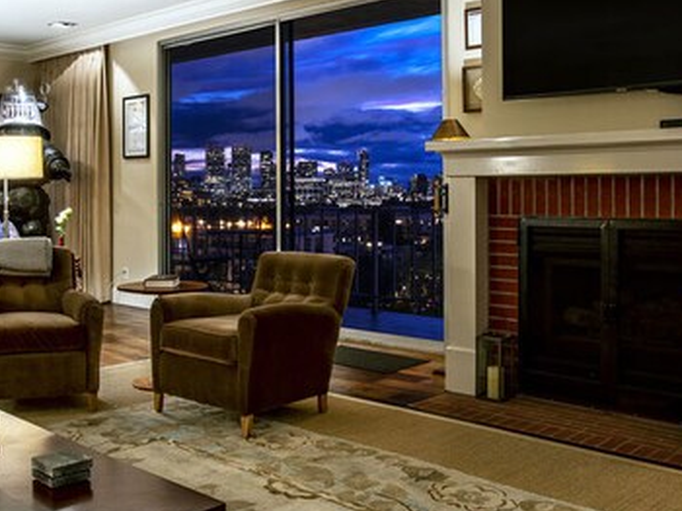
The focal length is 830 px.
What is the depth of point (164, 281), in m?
4.449
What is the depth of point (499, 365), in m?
4.266
